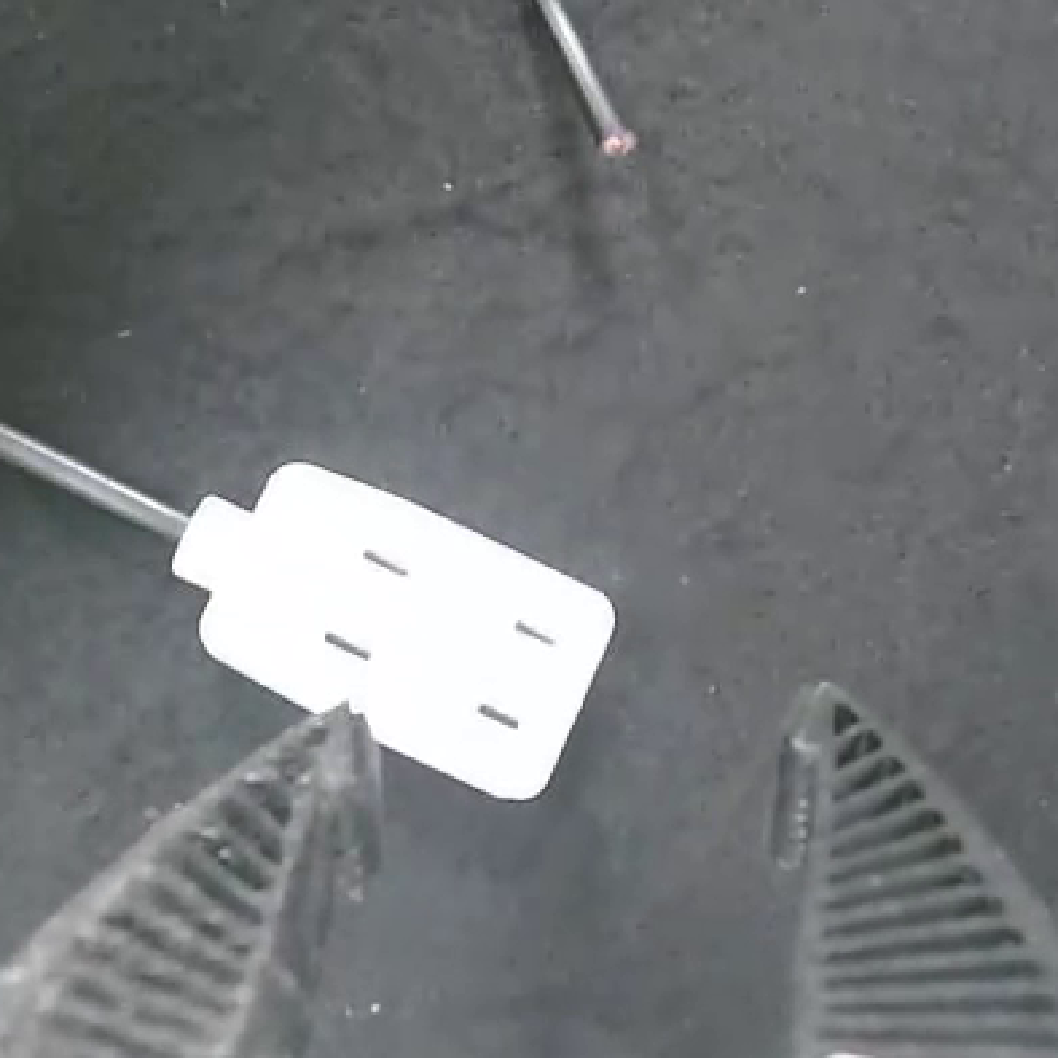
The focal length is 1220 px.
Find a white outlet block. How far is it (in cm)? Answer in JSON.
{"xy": [404, 624], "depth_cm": 15.8}
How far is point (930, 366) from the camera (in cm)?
20.0
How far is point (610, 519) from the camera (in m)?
0.185
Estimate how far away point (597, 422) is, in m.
0.187
